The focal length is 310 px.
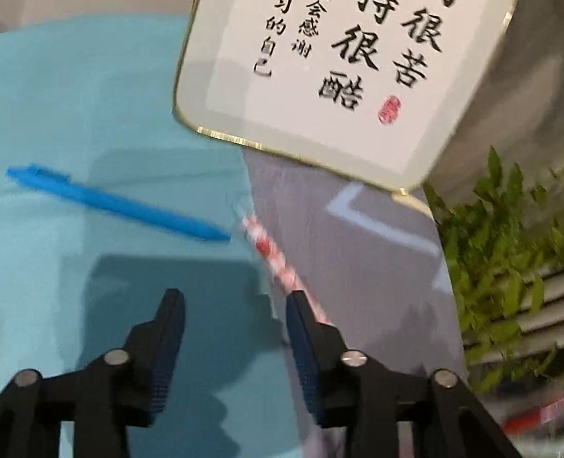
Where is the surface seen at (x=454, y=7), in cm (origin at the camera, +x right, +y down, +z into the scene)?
(11.6, -13.6, 13.8)

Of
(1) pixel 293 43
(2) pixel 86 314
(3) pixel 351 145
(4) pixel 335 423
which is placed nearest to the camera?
(4) pixel 335 423

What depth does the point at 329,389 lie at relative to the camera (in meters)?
0.077

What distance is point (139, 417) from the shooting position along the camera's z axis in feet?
0.212

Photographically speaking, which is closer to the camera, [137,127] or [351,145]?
[137,127]

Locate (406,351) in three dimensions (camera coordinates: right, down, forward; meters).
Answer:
(0.087, 0.084, 0.192)

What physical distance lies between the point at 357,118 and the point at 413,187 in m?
0.078

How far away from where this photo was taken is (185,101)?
0.177m

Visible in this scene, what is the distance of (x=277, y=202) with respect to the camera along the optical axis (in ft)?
0.645

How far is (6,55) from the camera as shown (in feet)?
0.520

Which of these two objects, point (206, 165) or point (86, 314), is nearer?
point (86, 314)

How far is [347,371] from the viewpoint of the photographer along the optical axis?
0.077 metres

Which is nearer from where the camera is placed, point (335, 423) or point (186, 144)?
point (335, 423)

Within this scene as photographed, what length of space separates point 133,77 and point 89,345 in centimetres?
18.6

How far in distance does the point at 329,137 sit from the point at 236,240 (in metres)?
0.092

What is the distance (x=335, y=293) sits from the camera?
0.619 ft

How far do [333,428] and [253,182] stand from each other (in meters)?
0.162

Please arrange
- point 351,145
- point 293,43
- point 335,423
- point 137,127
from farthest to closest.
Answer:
1. point 351,145
2. point 137,127
3. point 293,43
4. point 335,423

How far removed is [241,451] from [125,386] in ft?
0.343

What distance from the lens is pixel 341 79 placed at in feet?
0.572

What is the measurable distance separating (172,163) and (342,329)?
0.145 m

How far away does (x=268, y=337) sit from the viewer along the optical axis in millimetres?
165

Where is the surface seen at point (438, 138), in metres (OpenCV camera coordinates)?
(0.117, -0.064, 0.203)
